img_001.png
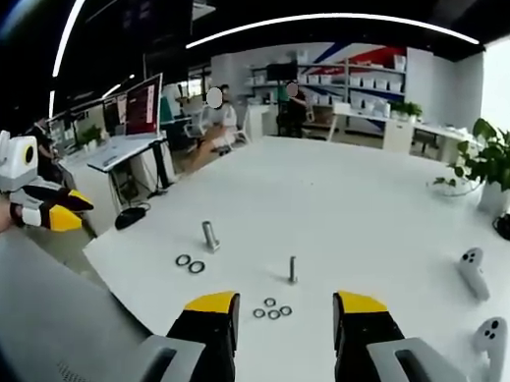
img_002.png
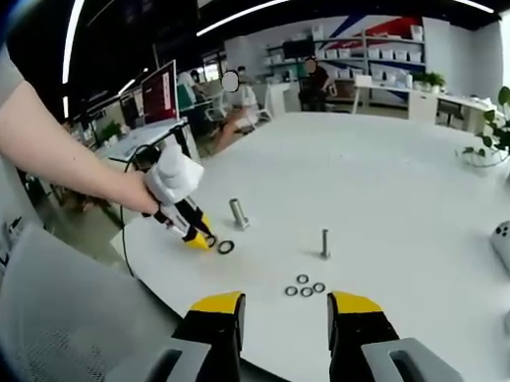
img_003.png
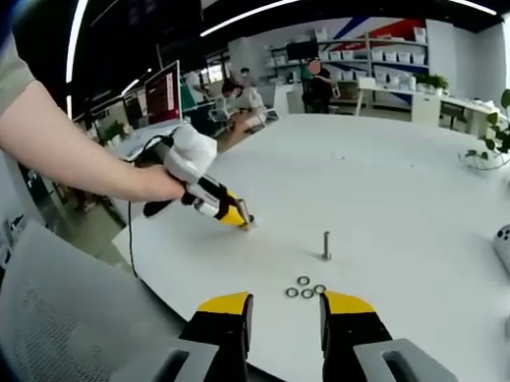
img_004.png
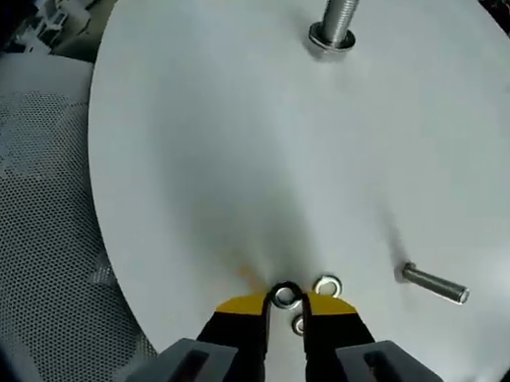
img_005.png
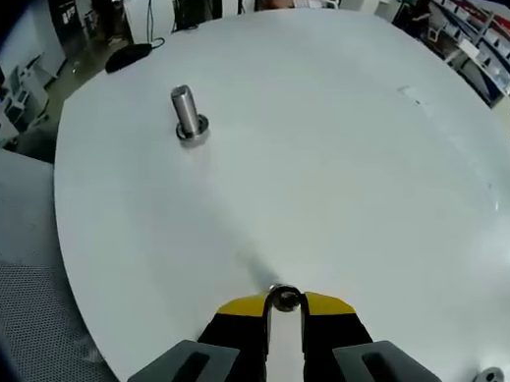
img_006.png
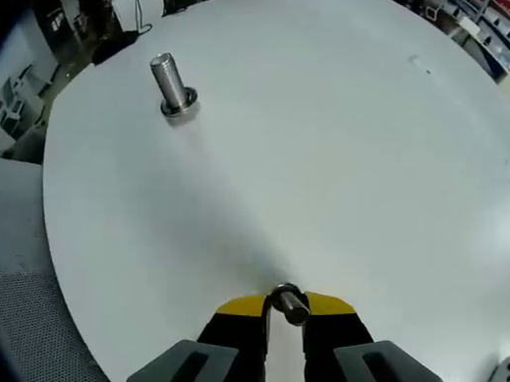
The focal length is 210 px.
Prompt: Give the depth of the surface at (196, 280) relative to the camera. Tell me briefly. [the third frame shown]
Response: Around 336 mm.

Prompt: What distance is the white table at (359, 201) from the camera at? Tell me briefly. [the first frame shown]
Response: About 539 mm.

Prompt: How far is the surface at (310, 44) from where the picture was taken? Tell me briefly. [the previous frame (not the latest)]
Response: Depth: 330 mm.

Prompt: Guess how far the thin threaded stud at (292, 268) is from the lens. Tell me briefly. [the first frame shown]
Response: Maybe 312 mm.

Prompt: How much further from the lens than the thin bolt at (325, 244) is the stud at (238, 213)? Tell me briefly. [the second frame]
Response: Looks like 109 mm.

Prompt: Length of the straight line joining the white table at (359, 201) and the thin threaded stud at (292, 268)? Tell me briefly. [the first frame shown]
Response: They're about 342 mm apart.

